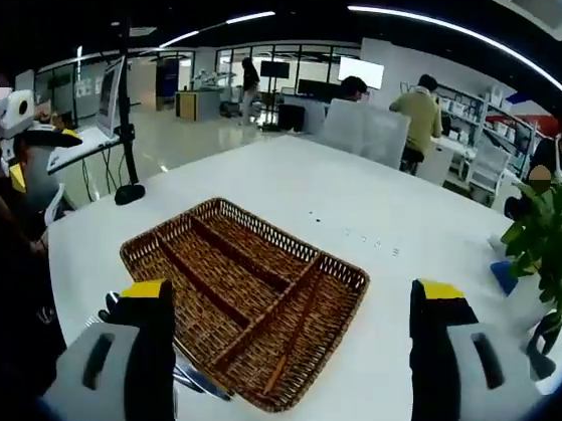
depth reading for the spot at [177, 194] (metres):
0.540
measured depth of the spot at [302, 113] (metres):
4.349
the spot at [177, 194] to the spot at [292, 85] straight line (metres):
6.038
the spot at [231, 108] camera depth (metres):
4.931
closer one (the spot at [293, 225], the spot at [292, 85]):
spot at [293, 225]
